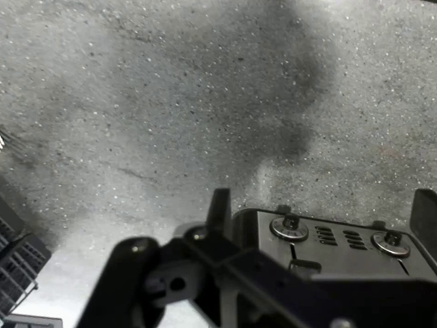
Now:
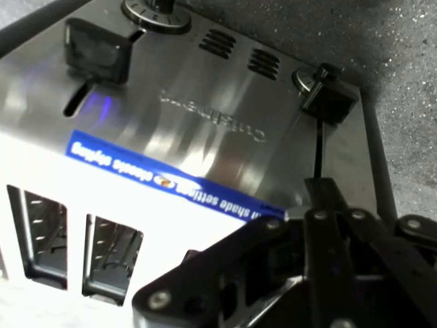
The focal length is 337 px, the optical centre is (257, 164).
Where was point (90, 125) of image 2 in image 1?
hidden
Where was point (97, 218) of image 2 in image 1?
out of view
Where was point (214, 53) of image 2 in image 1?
[330, 244]
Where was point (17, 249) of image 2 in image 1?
out of view
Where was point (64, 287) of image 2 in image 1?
out of view
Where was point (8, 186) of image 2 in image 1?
out of view
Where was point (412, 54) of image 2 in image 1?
hidden
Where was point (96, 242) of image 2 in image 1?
out of view
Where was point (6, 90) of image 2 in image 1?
hidden
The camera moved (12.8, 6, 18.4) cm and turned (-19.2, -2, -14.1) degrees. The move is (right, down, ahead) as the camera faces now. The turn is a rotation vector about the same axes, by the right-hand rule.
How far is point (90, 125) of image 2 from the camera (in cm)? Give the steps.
Match in image 1: hidden, so can't triangulate
Depth by eye: about 17.4 cm
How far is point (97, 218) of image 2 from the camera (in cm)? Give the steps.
Match in image 1: out of view, so can't triangulate
Depth by eye: about 22.8 cm
